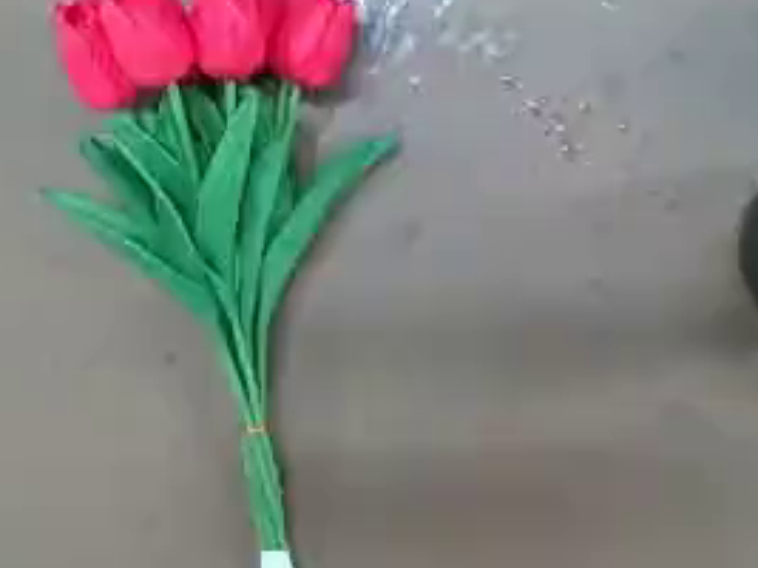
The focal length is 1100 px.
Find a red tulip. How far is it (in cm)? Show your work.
Location: (313, 41)
Endpoints: (275, 25), (352, 45)
Size in pixels = √((352 - 275)² + (45 - 25)²) = 80 px
Physical size ≈ 3.7 cm
Distance = focal length × physical size / size in pixels = 1100 × 3.7 / 80 = 50.9 cm
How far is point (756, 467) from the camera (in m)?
0.583
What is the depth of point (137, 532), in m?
0.607
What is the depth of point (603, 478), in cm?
58.9
